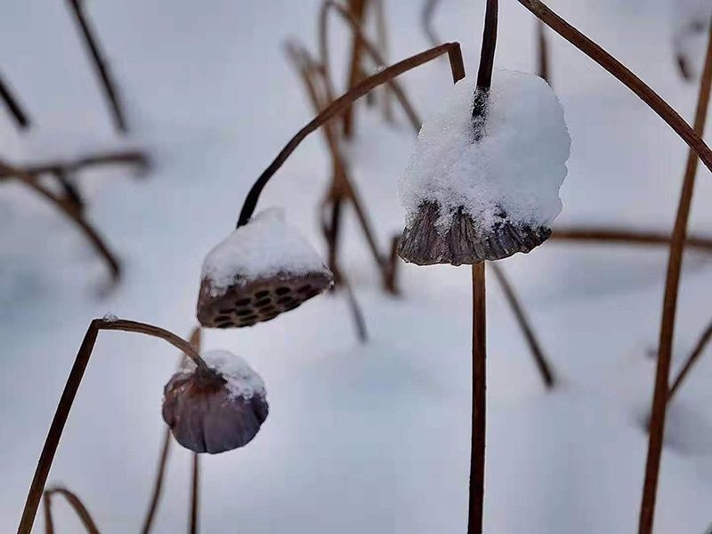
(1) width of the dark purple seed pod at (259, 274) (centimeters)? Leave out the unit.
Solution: 7
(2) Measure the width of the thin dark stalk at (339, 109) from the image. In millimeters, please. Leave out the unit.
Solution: 7
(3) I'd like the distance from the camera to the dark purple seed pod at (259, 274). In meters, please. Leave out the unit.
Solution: 0.73
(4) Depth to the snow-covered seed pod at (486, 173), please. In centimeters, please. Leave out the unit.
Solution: 67
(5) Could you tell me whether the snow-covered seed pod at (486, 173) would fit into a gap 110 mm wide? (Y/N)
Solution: Y
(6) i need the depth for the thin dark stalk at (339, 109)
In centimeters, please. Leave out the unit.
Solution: 75
